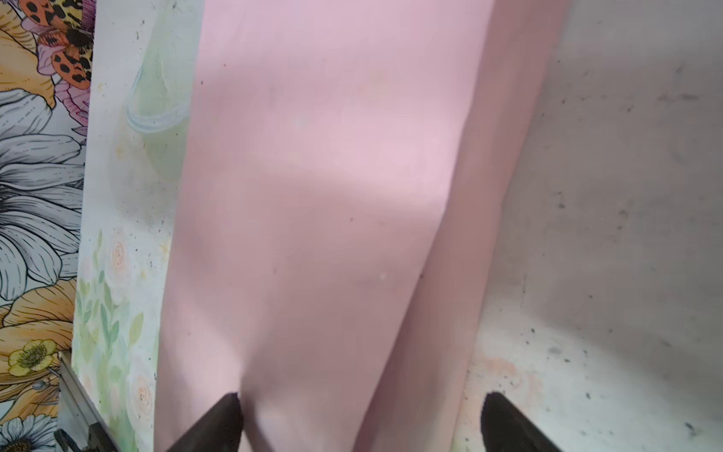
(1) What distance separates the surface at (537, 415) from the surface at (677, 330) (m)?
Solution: Roughly 0.060 m.
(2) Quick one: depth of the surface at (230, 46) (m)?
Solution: Roughly 0.099 m.
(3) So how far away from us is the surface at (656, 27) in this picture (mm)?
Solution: Roughly 111 mm.
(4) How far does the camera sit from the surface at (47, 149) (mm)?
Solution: Roughly 495 mm.
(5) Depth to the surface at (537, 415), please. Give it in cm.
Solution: Roughly 12.1 cm.
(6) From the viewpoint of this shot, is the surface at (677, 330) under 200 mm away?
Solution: Yes.
